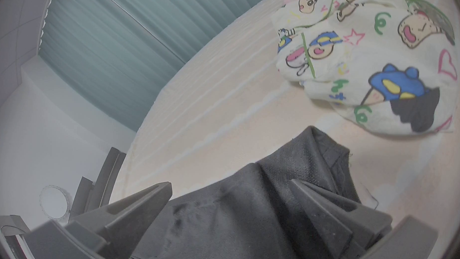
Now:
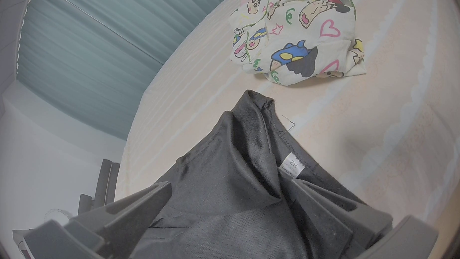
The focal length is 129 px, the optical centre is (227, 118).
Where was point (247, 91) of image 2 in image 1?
[309, 128]
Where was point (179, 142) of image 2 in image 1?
[186, 168]
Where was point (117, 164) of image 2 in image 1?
[123, 157]
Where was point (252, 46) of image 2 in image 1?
[319, 55]
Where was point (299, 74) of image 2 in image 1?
[408, 124]
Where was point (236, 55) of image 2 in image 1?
[289, 63]
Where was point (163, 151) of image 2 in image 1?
[166, 170]
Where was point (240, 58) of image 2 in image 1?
[295, 69]
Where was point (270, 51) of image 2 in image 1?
[366, 71]
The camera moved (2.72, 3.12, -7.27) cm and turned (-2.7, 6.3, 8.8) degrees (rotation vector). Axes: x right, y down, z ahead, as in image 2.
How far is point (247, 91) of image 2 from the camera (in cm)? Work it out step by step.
Match in image 1: (309, 128)
Lens distortion: too large to triangulate
Depth by eye ≈ 16.6 cm
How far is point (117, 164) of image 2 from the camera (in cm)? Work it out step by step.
Match in image 1: (123, 157)
Lens distortion: too large to triangulate
Depth by eye ≈ 163.5 cm
